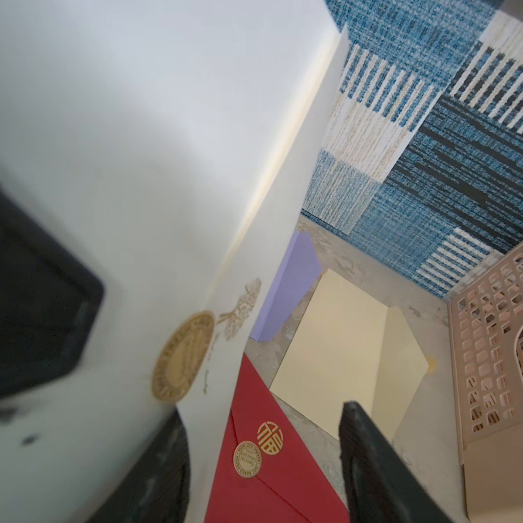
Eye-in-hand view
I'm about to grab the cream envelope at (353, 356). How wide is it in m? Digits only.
0.163
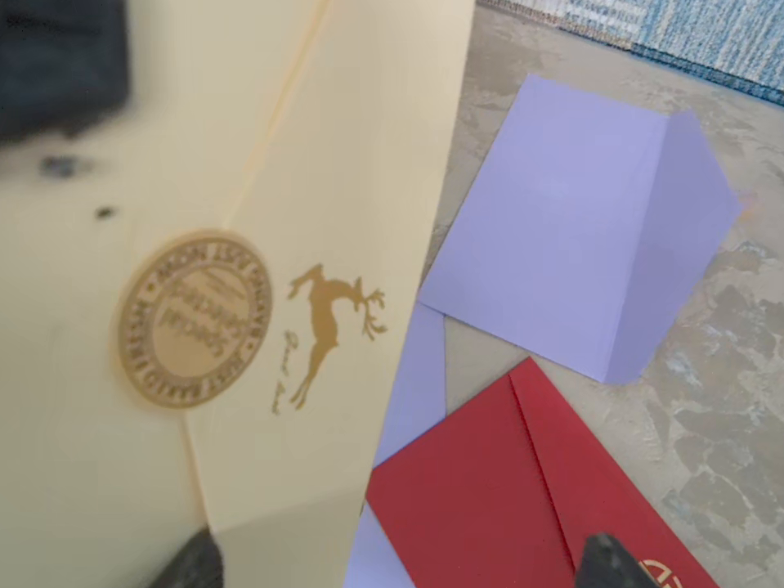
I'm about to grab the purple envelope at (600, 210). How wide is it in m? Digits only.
0.151
